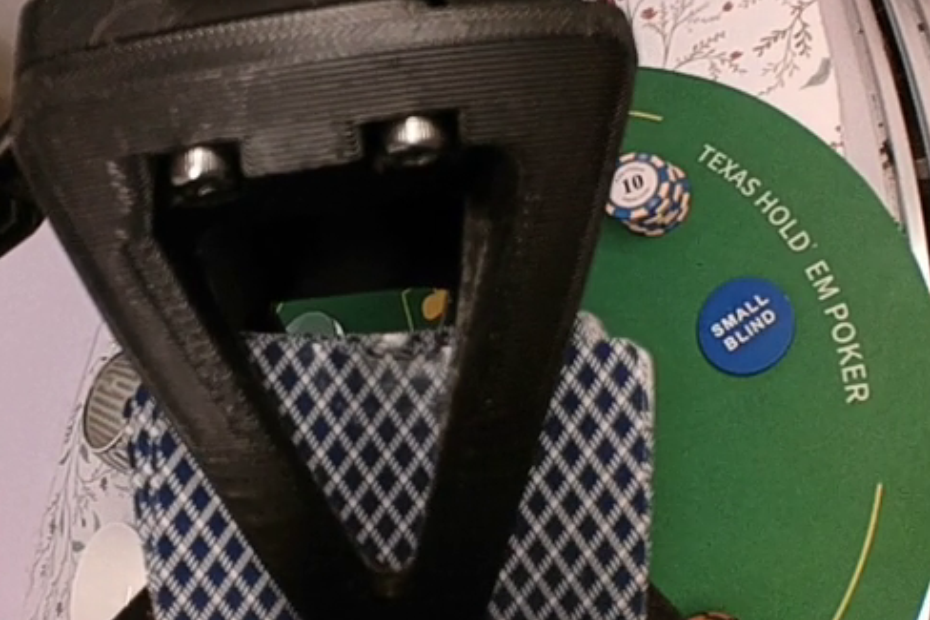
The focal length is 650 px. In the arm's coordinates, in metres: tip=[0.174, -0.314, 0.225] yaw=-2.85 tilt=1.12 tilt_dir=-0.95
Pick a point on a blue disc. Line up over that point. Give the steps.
Blue disc: pixel (746, 319)
Spot straight below the gripper: (402, 587)
Gap right in the image ≈ 0.055 m
Gap up in the image ≈ 0.119 m
Image right, in the arm's axes = (cos(yaw), sin(yaw)) = (cos(-2.85), sin(-2.85)) = (-0.958, -0.287)
Image up, in the arm's axes = (-sin(yaw), cos(yaw)) = (0.287, -0.958)
Move = gap right · image right + gap up · image up = 0.055 · (-0.958, -0.287) + 0.119 · (0.287, -0.958) = (-0.019, -0.130) m
Target = tip + move = (0.174, -0.314) + (-0.019, -0.130) = (0.155, -0.444) m
Distance to move = √((-0.019)² + (-0.130)²) = 0.131 m
Lined up to begin with (within 0.02 m)? 0.131 ≥ 0.02, so no
